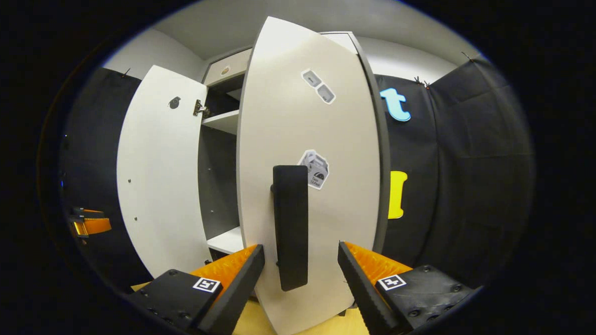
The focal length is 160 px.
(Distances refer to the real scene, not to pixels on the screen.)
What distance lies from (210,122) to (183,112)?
100 mm

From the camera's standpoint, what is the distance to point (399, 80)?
95.0 centimetres

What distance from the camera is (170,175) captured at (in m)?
0.313

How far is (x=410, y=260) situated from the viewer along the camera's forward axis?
783 mm

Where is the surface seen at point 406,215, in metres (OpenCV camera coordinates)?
(0.736, 0.361, 0.855)

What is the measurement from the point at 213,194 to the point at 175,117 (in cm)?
30.0

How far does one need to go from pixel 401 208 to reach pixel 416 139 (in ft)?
1.804

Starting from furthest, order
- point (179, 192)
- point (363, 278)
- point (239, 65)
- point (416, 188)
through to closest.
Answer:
point (416, 188)
point (239, 65)
point (179, 192)
point (363, 278)

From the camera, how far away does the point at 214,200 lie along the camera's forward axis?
46.6cm

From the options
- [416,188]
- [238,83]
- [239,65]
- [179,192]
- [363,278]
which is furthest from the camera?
[416,188]

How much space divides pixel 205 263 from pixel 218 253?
7.0 cm

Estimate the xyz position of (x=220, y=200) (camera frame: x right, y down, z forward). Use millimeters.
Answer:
(-267, 128, 494)

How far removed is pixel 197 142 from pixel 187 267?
432mm

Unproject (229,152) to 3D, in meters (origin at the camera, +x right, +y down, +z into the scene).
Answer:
(-0.255, -0.067, 0.553)

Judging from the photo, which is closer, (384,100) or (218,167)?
(218,167)

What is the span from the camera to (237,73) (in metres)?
0.387

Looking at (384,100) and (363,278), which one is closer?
(363,278)

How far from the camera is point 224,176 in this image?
52.1 cm

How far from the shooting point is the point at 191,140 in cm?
38.3

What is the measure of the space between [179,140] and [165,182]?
13.4 centimetres

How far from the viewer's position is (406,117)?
90.2 centimetres

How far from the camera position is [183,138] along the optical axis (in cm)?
35.5

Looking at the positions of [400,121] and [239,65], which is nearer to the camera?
[239,65]
